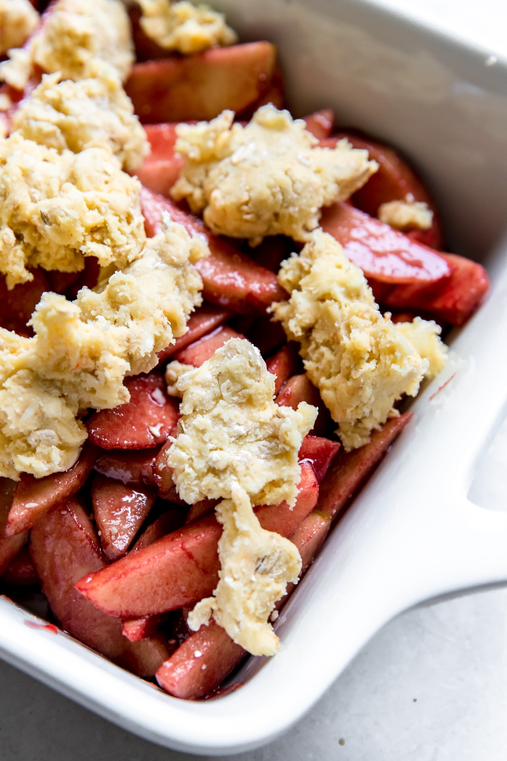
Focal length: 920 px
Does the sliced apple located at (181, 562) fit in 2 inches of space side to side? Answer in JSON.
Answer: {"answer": true}
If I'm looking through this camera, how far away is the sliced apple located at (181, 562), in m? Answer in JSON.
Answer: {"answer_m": 0.268}
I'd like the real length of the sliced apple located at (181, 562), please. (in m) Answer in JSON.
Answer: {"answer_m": 0.073}
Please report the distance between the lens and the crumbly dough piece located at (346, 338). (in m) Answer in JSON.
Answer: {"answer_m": 0.287}
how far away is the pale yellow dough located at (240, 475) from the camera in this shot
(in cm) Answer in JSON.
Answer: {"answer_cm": 26.4}
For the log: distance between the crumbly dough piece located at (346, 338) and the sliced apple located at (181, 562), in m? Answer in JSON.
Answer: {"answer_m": 0.084}
